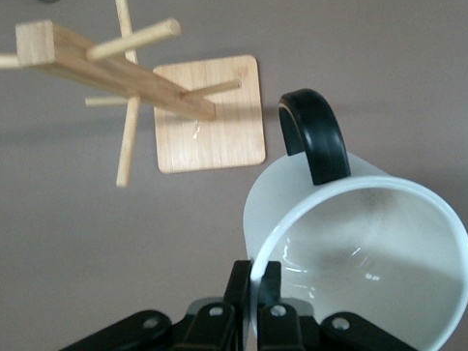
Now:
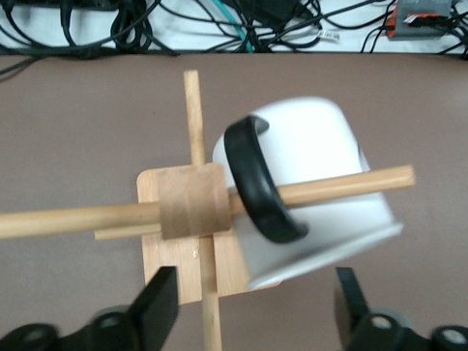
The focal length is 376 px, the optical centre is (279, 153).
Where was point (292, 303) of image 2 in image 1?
hidden
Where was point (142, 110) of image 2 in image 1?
[157, 18]
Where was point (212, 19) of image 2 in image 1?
out of view
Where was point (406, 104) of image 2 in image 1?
out of view
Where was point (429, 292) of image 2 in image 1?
hidden
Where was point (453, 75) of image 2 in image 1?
out of view
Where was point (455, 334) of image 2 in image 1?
on the gripper
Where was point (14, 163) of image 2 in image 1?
hidden
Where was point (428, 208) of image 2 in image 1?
[419, 103]
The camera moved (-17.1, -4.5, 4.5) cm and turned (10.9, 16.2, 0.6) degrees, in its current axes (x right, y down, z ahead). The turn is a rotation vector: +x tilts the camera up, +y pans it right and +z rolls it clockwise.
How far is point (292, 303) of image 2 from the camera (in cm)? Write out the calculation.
In image 1: hidden, so can't triangulate
Depth ≈ 46.2 cm
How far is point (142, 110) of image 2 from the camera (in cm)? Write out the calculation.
In image 1: (157, 18)
Lens distortion: small
Without the rotation = (157, 18) rotated by (-10.9, -16.2, -0.6) degrees = (33, 83)
Parallax in x = 33 − 142 = -109 px
Pixels from centre = 33 − 279 = -246 px
Depth = (focal length × move right − pixels from centre × move ahead) ÷ parallax = (376 × (-17.1) − (-246) × 4.5) ÷ (-109) = (-6429.6 − (-1107)) ÷ (-109) = -5322.6 ÷ (-109) = 48.8 cm
